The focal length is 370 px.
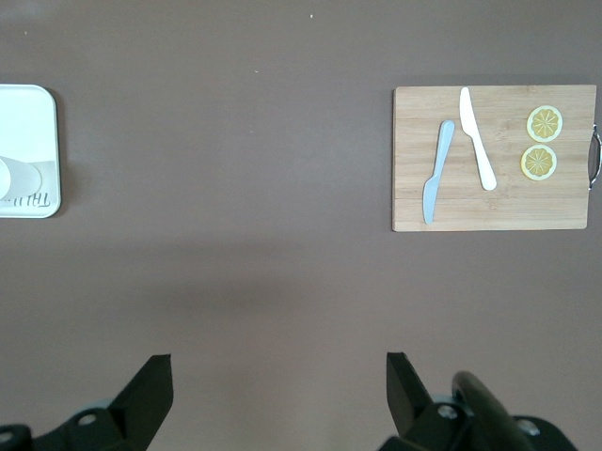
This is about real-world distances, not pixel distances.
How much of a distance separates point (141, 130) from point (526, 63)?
65.7cm

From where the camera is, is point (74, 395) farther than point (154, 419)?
Yes

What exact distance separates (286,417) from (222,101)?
0.574 meters

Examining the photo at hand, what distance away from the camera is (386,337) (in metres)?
0.649

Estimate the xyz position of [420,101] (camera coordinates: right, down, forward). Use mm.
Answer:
(195, -207, 599)

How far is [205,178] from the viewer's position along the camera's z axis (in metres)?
0.621

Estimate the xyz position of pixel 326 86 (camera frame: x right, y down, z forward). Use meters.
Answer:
(0.040, -0.234, 0.607)

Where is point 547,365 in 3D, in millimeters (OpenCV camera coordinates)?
(445, 253, 655)

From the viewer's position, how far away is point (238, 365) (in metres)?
0.654

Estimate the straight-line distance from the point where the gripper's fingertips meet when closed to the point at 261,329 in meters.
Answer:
0.503

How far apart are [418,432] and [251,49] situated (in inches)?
24.59

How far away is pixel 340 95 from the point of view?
60.8 cm

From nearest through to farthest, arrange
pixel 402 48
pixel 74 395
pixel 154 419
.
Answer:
1. pixel 154 419
2. pixel 402 48
3. pixel 74 395

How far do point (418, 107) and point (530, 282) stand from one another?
366mm

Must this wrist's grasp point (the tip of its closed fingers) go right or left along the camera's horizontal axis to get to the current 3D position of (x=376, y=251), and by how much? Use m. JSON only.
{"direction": "right", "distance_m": 0.139}

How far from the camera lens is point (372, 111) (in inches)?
24.05

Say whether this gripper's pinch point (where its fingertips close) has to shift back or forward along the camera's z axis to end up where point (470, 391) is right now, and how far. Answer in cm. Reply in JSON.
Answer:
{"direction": "back", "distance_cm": 2.2}

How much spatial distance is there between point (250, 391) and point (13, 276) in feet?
1.535

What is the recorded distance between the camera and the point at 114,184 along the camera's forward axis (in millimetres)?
622

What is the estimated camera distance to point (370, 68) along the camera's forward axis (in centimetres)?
60.4

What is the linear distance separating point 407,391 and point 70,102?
2.303ft

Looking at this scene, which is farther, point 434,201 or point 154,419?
point 434,201

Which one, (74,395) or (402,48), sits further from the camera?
(74,395)

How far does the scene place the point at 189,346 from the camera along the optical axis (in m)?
0.650

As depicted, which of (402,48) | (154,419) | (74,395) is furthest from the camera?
(74,395)

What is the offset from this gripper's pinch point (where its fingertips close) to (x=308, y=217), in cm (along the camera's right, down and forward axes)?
(1.9, -7.6, 46.4)

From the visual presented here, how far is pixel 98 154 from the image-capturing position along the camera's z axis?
0.617m
